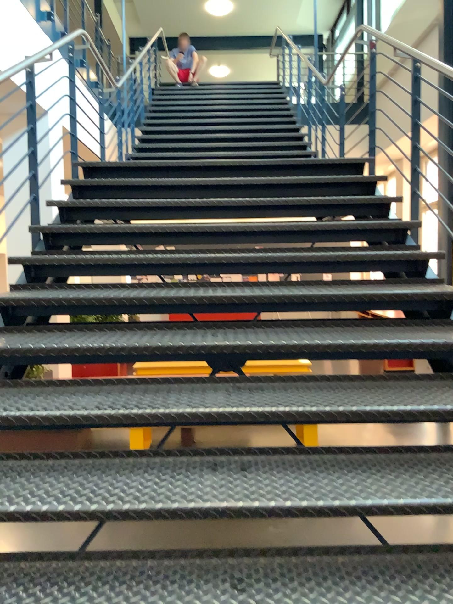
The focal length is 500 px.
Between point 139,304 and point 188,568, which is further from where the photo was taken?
point 139,304

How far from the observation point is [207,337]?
1.99m

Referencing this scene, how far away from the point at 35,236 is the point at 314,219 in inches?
63.2

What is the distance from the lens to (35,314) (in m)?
2.22

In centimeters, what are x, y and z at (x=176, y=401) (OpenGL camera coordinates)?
(-17, -37, -174)

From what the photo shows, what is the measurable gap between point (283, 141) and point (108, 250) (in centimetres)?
212

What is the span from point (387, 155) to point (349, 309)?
159 cm

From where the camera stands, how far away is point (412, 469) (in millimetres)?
1522

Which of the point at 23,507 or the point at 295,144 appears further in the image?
the point at 295,144

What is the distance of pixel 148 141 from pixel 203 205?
44.2 inches

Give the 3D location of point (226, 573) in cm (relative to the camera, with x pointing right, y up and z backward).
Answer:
(0, -74, -134)

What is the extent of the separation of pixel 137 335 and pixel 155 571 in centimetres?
90

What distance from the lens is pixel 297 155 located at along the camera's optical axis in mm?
3867

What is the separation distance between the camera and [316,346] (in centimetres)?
194

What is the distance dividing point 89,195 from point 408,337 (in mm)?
2174

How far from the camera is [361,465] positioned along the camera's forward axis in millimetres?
1530

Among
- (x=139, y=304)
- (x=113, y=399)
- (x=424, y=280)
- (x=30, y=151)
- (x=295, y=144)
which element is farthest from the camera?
(x=295, y=144)

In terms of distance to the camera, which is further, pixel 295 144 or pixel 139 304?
pixel 295 144

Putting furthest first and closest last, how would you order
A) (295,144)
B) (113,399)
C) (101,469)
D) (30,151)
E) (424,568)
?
(295,144) → (30,151) → (113,399) → (101,469) → (424,568)

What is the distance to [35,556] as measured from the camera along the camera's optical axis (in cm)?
144

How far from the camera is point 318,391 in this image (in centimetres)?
177

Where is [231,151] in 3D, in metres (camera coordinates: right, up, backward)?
(0.04, 1.14, -3.96)

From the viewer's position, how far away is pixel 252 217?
3.12 meters
